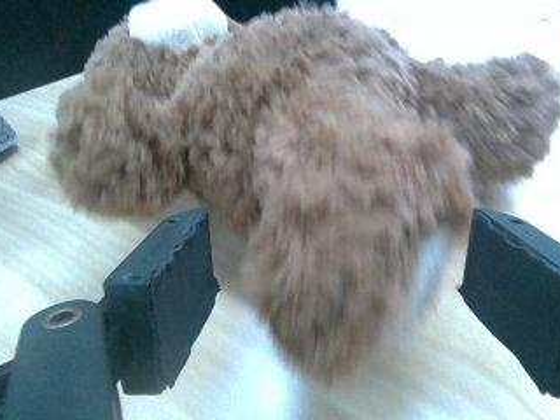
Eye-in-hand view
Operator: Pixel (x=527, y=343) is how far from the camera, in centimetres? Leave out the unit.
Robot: 7.3
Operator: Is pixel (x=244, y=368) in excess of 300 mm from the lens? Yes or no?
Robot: no
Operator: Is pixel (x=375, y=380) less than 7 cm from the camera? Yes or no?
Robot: no
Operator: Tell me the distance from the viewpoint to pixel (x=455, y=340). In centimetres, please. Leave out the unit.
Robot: 16.5
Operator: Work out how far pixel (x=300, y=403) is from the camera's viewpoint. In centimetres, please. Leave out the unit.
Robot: 15.3
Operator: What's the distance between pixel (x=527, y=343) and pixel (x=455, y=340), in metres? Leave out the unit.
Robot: 0.102
